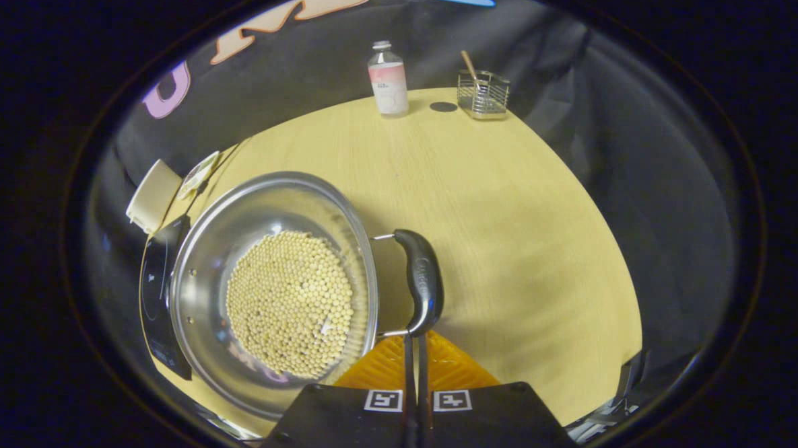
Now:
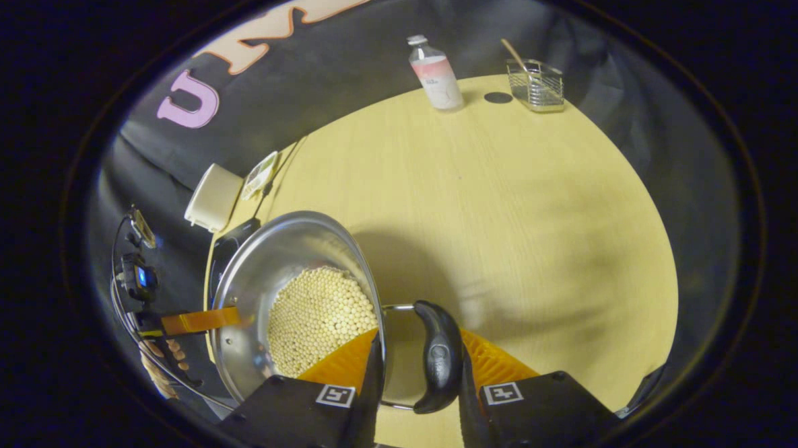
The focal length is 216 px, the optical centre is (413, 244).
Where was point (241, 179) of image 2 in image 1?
[180, 179]
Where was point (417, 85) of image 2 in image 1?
[368, 92]
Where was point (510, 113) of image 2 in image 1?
[452, 120]
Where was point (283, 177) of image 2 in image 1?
[220, 176]
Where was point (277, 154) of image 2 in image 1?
[218, 154]
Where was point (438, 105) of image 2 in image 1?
[383, 110]
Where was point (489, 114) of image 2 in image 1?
[432, 121]
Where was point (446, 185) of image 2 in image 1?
[382, 183]
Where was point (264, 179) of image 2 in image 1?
[201, 178]
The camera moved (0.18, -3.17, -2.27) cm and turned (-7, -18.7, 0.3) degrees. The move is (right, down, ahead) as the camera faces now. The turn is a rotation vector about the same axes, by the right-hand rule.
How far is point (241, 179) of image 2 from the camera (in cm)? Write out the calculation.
In image 1: (180, 179)
Lens distortion: too large to triangulate
Depth by eye: about 56.9 cm
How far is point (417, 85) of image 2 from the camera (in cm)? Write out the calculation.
In image 1: (368, 92)
Lens distortion: too large to triangulate
Depth by eye: about 39.6 cm
